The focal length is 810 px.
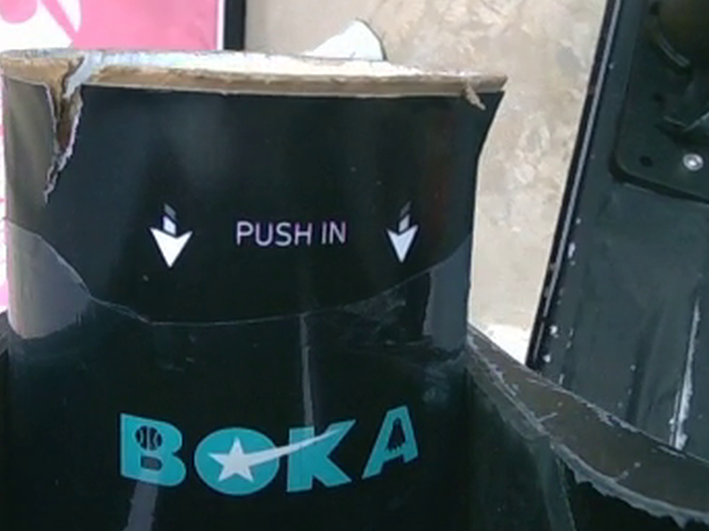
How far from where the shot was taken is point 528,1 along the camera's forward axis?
0.455 meters

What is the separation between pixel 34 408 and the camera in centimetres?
9.8

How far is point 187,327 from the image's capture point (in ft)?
0.272

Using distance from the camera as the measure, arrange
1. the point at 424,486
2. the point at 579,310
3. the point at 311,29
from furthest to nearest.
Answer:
1. the point at 311,29
2. the point at 579,310
3. the point at 424,486

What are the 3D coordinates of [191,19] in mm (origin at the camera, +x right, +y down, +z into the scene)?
(-81, -121, 383)

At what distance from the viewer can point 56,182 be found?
3.23 inches

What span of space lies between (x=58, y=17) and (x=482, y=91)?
34.0cm

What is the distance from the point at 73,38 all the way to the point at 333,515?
1.101ft

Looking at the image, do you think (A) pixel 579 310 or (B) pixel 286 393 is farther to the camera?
(A) pixel 579 310

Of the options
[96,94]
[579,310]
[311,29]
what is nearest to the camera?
[96,94]

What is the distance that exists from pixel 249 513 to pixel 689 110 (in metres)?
0.387

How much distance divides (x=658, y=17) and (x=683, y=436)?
219mm

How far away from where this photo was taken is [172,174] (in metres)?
0.078

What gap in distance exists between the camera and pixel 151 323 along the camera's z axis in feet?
0.273

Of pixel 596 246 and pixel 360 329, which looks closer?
pixel 360 329

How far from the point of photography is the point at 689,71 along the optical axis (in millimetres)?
426

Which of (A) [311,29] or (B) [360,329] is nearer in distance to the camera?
(B) [360,329]

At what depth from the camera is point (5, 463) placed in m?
0.109

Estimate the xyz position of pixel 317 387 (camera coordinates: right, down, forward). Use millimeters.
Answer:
(-4, 13, 87)

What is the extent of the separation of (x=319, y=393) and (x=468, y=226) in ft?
0.092

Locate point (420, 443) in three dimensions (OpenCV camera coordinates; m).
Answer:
(0.008, 0.021, 0.100)

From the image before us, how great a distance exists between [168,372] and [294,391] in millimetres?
13

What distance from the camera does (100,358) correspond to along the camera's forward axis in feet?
0.285
